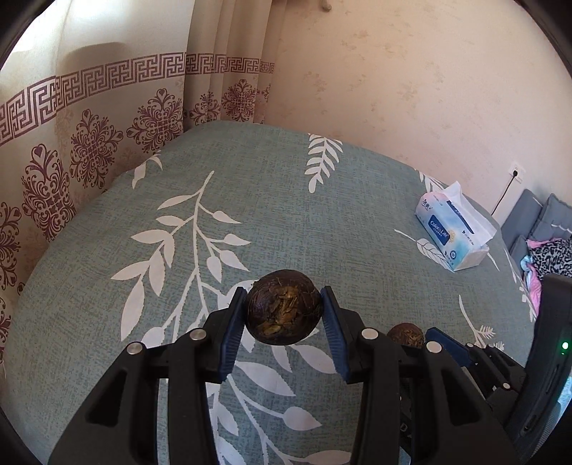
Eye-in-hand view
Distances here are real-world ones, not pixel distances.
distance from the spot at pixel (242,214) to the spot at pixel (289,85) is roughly 34 inches
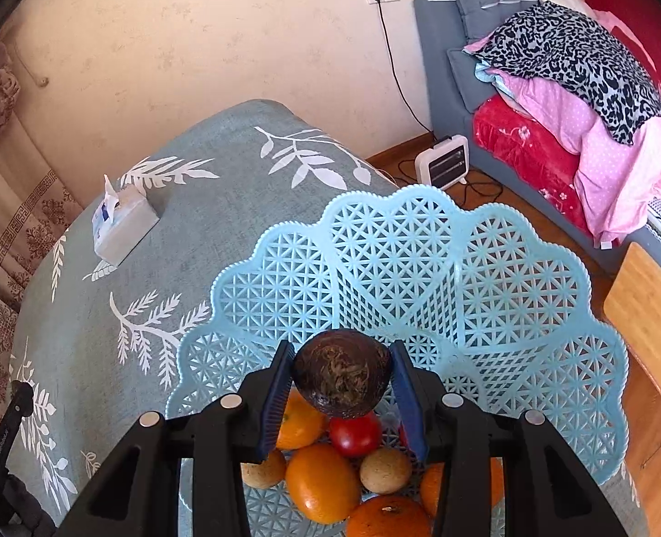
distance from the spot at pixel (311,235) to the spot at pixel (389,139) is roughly 56 inches
